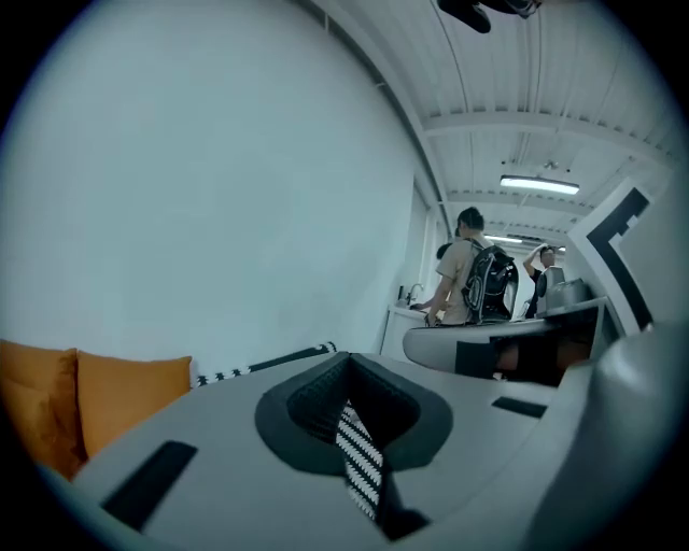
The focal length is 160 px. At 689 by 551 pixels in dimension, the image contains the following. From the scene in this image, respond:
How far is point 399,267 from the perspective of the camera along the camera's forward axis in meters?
1.66

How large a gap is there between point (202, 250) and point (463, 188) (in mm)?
3538

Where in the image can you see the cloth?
(362, 458)

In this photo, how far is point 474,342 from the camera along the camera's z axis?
0.218 feet

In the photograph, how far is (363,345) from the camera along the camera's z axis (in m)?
1.27

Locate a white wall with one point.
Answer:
[216,195]

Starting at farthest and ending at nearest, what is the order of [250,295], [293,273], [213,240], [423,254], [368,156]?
[423,254]
[368,156]
[293,273]
[250,295]
[213,240]

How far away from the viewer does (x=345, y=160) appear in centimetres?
83.6

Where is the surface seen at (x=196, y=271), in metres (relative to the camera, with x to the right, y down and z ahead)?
(-0.480, -0.005, 0.420)

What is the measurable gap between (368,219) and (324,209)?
1.360 feet

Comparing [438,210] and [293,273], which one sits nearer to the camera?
[293,273]

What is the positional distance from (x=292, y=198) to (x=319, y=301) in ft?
1.71

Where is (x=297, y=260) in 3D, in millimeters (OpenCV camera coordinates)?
(-210, -55, 713)

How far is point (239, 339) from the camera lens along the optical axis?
54.2cm

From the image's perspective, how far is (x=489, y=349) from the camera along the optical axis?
60 millimetres

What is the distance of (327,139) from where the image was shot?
2.346 feet

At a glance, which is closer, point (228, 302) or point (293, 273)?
point (228, 302)

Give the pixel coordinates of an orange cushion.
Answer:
(118,394)

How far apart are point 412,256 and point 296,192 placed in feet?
7.28

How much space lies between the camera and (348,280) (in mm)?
1011
